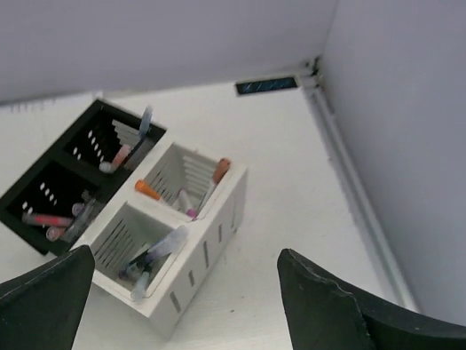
The forward distance from the fingertips along the tool axis to the white container located at x=132, y=221 is 16.5 cm.
The side offset from the fingertips to the black container located at x=63, y=178 works out to 16.0 cm to the left.
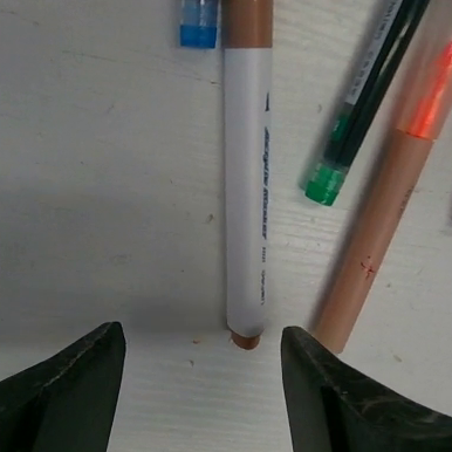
The forward distance from the fingertips along the tool axis to the white marker located at x=247, y=15 is 4.2 cm.
The side offset from the fingertips to the white marker located at x=247, y=15 works out to 1.3 cm to the right.
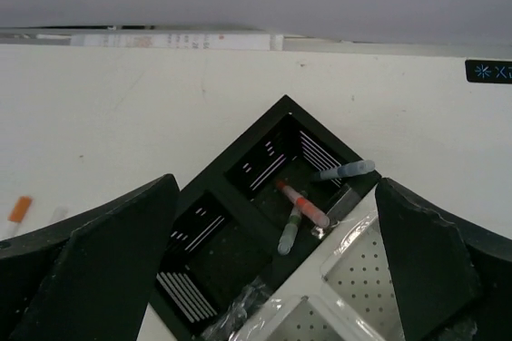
The forward distance from the fingertips along the tool axis to the marker located at x=359, y=168 is 6.3 cm.
The side offset from the fingertips to the black container located at x=232, y=213 works out to 3.8 cm to the left.
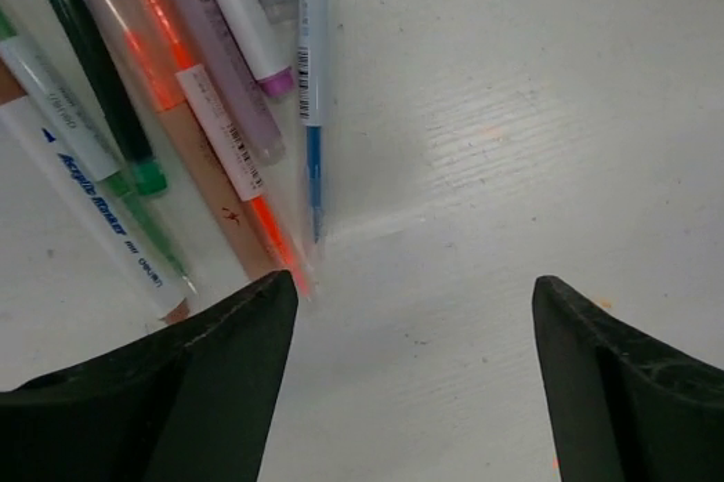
The forward distance from the fingertips along the tool axis to the pale green pen located at x=50, y=94 is 5.7 cm.
The side offset from the fingertips to the pale green pen located at x=50, y=94 works out to 11.6 cm to the left.
